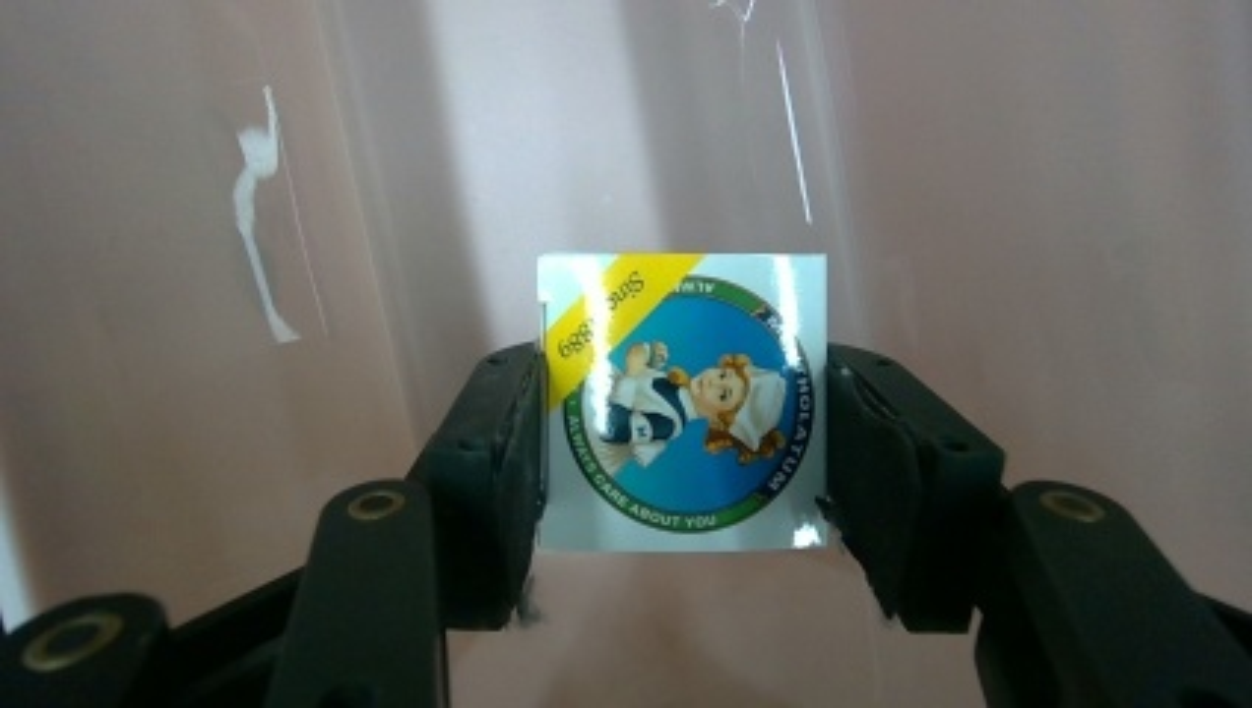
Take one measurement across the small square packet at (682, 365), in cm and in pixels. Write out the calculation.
Physical span ≈ 4.5 cm
Opposite edges: (682, 255), (682, 550)
Span in pixels = 550 − 255 = 295 px
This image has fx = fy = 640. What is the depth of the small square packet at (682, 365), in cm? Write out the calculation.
Depth = focal length × physical span / span in pixels = 640 × 4.5 / 295 = 9.8 cm
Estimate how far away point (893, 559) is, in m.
0.077
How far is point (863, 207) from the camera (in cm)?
19.4
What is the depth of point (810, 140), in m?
0.192
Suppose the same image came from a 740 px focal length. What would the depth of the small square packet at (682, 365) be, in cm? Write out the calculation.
Depth = focal length × physical span / span in pixels = 740 × 4.5 / 295 = 11.3 cm
